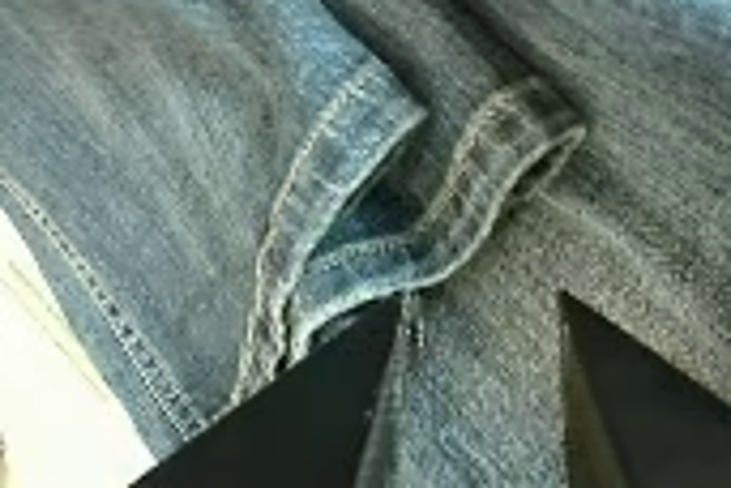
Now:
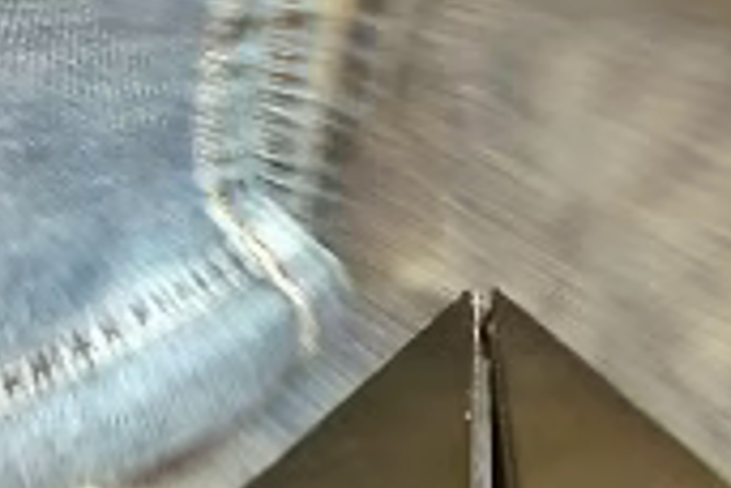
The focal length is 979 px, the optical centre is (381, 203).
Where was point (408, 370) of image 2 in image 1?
on the gripper
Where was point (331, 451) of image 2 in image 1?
on the gripper
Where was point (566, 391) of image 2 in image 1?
on the gripper
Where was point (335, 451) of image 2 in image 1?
on the gripper
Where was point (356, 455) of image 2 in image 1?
on the gripper
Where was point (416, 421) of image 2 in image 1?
on the gripper
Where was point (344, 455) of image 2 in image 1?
on the gripper
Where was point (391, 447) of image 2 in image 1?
on the gripper
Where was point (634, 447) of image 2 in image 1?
on the gripper
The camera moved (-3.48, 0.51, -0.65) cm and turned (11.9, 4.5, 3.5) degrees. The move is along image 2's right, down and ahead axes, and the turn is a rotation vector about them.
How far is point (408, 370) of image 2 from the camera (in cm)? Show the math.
Same point in image 1: it moves with the camera, so can't triangulate
Depth by eye ≈ 13.2 cm
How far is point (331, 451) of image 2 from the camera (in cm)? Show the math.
Same point in image 1: it moves with the camera, so can't triangulate
Depth by eye ≈ 11.0 cm
